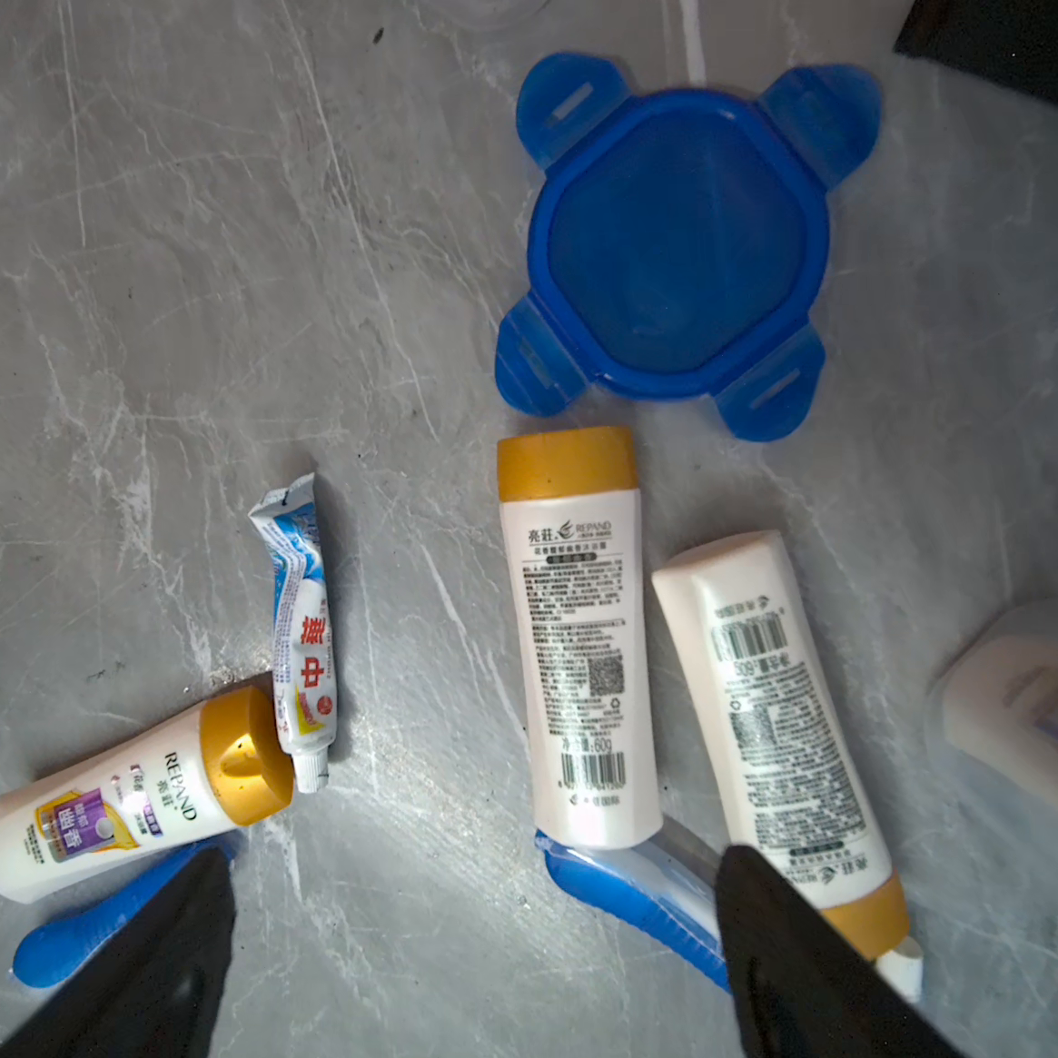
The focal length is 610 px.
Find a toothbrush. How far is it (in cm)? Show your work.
Pixel: (641, 905)
Edges: (626, 922), (669, 852)
Span in the image = sqrt((669 - 626)^2 + (922 - 852)^2) = 82 px
True span: about 2.5 cm
Depth = focal length * true span / span in the image = 610 * 2.5 / 82 = 18.6 cm
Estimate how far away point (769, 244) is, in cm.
17.7
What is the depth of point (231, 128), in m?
0.21
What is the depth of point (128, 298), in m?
0.23
